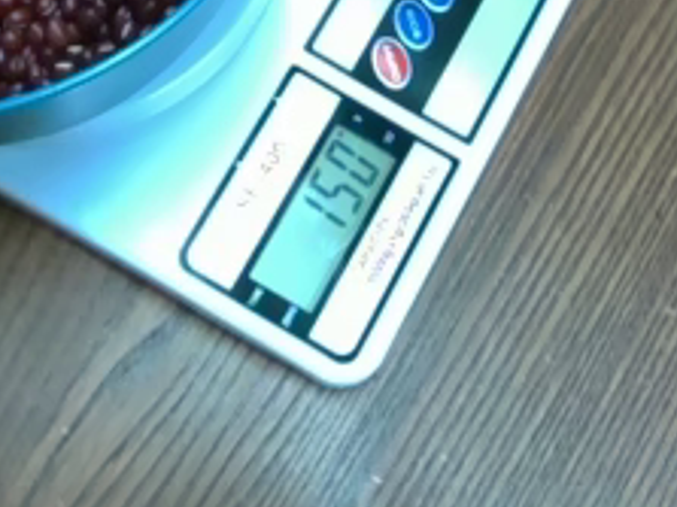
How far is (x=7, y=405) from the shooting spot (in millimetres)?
276

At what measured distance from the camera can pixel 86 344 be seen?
282mm

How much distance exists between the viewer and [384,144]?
28.4 centimetres

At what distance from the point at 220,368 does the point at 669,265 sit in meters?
0.135

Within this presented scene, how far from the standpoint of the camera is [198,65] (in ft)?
0.881

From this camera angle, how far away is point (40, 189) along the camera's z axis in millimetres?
270

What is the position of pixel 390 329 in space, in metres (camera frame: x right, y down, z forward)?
(0.013, 0.020, 0.276)

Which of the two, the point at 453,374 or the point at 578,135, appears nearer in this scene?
the point at 453,374

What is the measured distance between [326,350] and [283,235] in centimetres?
3.3

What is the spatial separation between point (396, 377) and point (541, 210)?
6.7 cm

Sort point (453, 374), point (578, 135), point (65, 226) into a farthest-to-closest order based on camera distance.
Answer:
point (578, 135) > point (453, 374) > point (65, 226)

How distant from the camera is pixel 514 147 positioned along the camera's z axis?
30.7 cm

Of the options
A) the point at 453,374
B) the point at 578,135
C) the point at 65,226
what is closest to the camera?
the point at 65,226

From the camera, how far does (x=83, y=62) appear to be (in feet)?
0.806

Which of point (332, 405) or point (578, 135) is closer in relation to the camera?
point (332, 405)

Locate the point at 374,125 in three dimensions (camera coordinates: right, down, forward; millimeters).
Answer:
(10, -37, 285)

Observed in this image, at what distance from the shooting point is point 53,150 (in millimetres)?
273

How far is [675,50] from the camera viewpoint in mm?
319

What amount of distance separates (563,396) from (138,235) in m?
0.128

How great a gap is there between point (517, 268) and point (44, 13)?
0.153 meters

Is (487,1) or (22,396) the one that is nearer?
(22,396)

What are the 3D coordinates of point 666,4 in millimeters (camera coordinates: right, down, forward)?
(104, -80, 323)

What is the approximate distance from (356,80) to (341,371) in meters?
0.083
